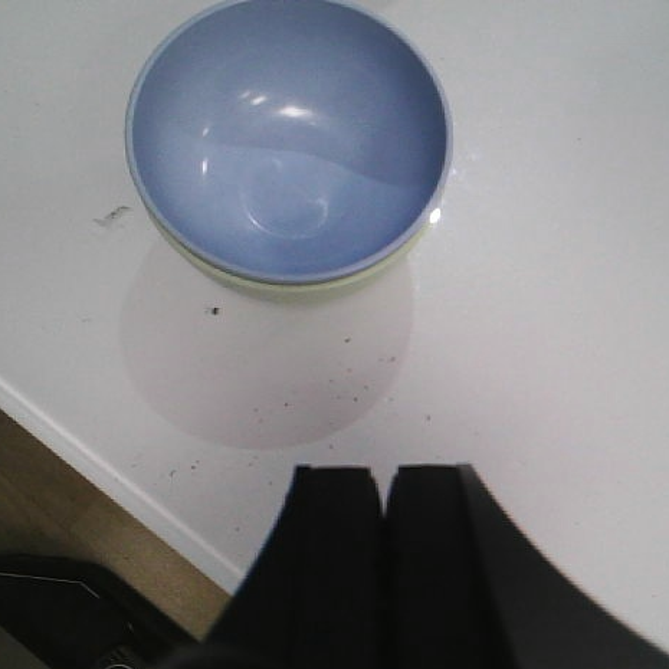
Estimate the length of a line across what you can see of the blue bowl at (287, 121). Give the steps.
Real size ≈ 13.3 cm
Opposite edges: (127, 142), (449, 142)
Size in pixels = 449 - 127 = 322 px
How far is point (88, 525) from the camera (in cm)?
101.7
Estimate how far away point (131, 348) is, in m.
0.331
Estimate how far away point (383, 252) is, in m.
0.283
